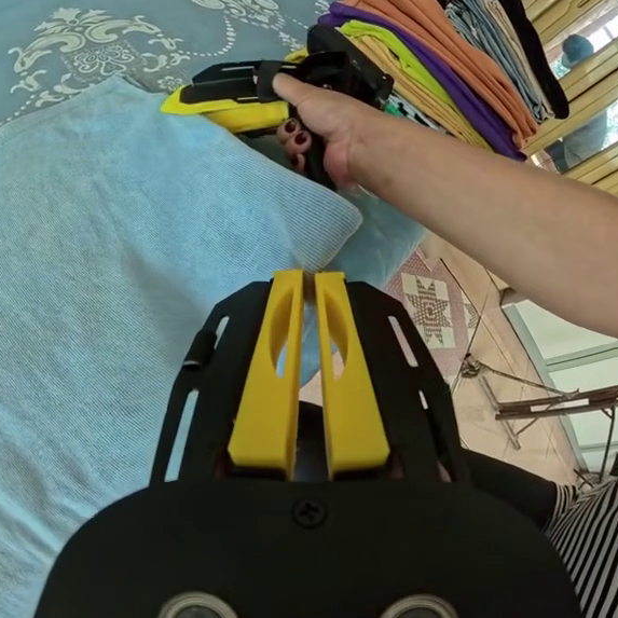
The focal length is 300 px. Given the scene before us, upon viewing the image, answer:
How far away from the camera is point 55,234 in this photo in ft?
0.737

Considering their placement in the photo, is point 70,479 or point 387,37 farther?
point 387,37

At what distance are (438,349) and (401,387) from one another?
1.343 meters

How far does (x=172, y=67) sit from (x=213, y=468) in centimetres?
52.5

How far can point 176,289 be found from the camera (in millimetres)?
270

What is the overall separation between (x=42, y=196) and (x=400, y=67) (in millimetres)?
497

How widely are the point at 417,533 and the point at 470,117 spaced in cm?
46.8

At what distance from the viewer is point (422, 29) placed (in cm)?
31.4

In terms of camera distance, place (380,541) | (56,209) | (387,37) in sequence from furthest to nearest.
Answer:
(387,37)
(56,209)
(380,541)

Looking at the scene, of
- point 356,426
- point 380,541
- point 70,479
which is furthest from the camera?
point 70,479

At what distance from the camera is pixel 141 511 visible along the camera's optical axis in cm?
4.8

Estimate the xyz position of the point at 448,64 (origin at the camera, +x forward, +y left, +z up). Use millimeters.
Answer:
(314, -201, 343)

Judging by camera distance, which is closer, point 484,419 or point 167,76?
point 167,76

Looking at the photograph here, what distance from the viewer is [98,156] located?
0.262 meters

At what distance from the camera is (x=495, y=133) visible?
13.14 inches

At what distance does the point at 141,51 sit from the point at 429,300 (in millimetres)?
1377

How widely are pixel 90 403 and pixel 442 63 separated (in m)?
0.561

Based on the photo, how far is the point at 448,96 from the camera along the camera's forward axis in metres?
0.337

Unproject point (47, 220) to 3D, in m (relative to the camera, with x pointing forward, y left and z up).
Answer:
(0.223, 0.258, 0.081)

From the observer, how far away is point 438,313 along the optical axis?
1.366m

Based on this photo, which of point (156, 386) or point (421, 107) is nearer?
point (156, 386)

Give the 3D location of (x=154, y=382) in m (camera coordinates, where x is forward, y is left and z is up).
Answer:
(0.227, 0.126, -0.062)

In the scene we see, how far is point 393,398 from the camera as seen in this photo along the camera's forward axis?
76mm
